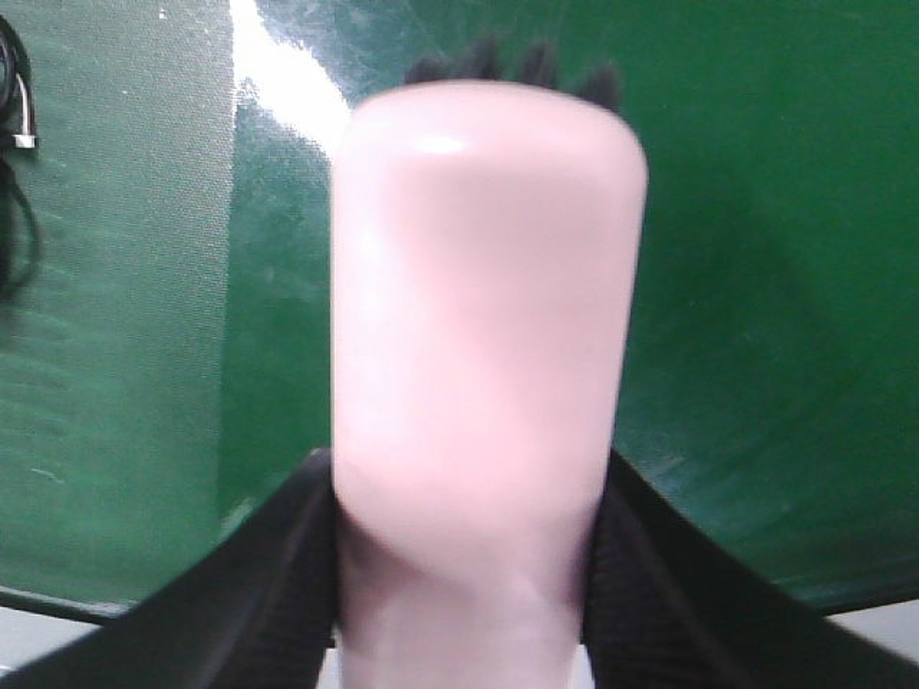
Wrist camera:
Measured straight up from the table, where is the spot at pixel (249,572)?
It's 17.1 centimeters up.
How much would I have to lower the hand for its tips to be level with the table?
The drop is 13.6 centimeters.
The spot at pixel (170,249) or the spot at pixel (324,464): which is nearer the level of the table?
It's the spot at pixel (170,249).
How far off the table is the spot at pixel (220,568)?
Its height is 17.0 centimeters.
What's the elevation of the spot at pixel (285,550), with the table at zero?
Its height is 16.7 centimeters.
